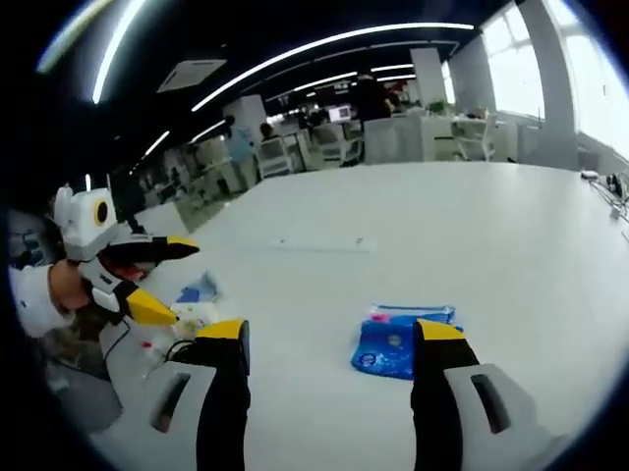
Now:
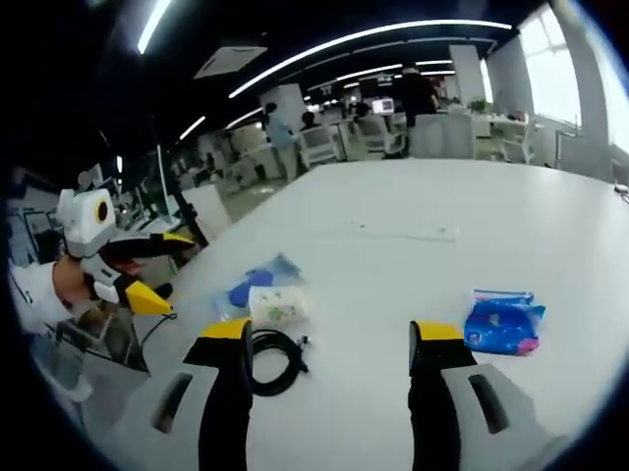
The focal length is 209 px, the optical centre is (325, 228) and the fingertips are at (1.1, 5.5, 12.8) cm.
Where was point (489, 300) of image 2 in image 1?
[388, 319]
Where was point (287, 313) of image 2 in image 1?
[198, 326]
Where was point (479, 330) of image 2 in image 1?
[376, 351]
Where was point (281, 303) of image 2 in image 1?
[194, 317]
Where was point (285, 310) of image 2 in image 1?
[197, 323]
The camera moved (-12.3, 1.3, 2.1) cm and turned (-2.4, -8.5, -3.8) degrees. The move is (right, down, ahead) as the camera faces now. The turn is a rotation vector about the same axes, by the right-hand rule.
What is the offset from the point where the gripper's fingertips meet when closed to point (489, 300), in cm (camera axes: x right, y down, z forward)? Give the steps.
In image 1: (388, 319)
Lens distortion: too large to triangulate
Depth ~ 20.2 cm
Right of the camera ~ 22.0 cm
Down from the camera ~ 9.7 cm
From the fingertips = (right, down, depth) - fingertips = (22.0, 9.7, 20.2) - (1.1, 5.5, 12.8) = (20.9, 4.2, 7.4) cm
Would closing now pinch that exact spot? no
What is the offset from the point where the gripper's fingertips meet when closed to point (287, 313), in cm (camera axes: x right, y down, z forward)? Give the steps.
In image 1: (198, 326)
Lens distortion: too large to triangulate
Depth ~ 29.4 cm
Right of the camera ~ -5.9 cm
Down from the camera ~ 13.0 cm
From the fingertips = (right, down, depth) - fingertips = (-5.9, 13.0, 29.4) - (1.1, 5.5, 12.8) = (-7.0, 7.5, 16.6) cm
Would closing now pinch that exact spot? no
